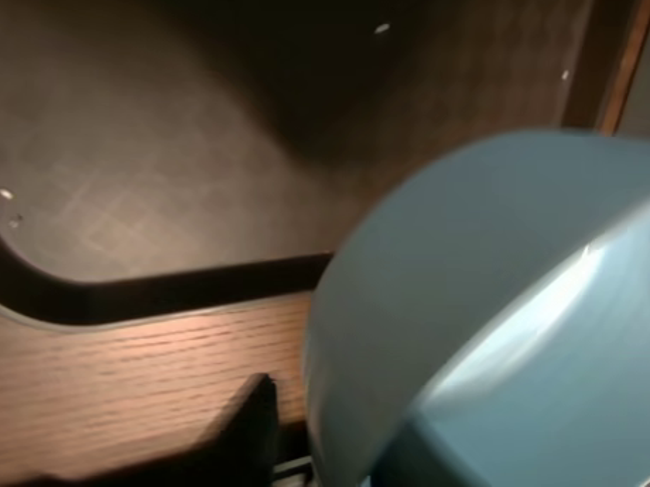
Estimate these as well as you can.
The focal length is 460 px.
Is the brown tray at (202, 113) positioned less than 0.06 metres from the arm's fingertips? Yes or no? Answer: no
